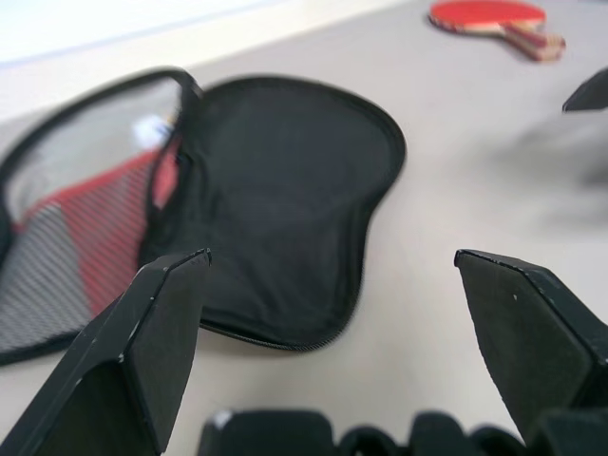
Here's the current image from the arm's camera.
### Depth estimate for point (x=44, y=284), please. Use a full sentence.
The distance between the lens and point (x=44, y=284) is 9 inches.

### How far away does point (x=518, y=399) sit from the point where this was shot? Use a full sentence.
Judging by eye, point (x=518, y=399) is 3 inches from the camera.

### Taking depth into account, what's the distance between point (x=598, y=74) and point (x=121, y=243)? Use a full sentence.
The Euclidean distance from point (x=598, y=74) to point (x=121, y=243) measures 12 inches.

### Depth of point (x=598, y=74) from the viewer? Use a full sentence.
Looking through the camera, point (x=598, y=74) is about 9 inches away.

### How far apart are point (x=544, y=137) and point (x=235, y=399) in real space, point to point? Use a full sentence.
Going straight from point (x=544, y=137) to point (x=235, y=399) covers 12 inches.

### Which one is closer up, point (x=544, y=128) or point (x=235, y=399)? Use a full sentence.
Of point (x=544, y=128) and point (x=235, y=399), nearest the camera position is point (x=235, y=399).

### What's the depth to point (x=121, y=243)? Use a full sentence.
The estimated depth of point (x=121, y=243) from the camera is 9 inches.

